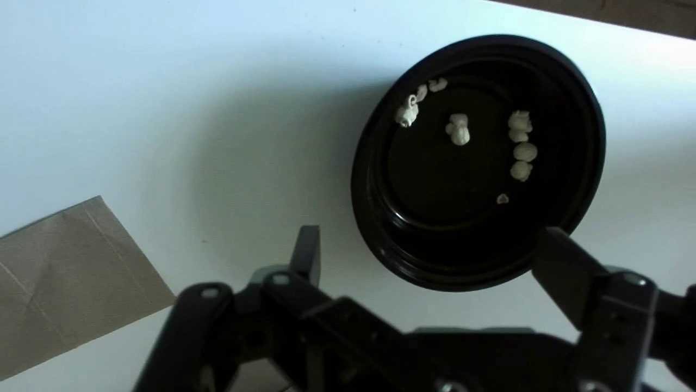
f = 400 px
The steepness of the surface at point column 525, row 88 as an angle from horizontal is 66°.
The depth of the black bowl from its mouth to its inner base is 5.1 centimeters.
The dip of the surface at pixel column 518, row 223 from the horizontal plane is 73°.
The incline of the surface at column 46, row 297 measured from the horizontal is 1°.
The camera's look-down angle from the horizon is 67°.
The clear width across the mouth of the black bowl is 16.5 centimeters.
